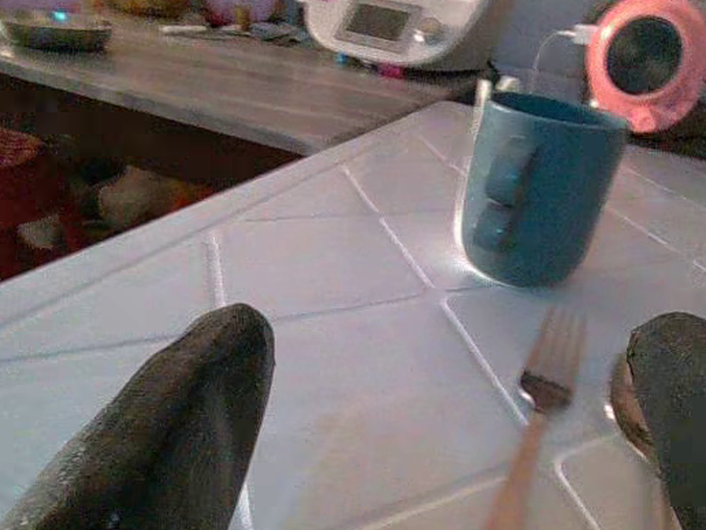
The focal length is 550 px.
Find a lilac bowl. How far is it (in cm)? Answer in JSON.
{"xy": [218, 2], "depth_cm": 96.6}
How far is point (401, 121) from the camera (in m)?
0.579
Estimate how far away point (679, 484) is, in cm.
8.5
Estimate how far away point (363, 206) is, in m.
0.356
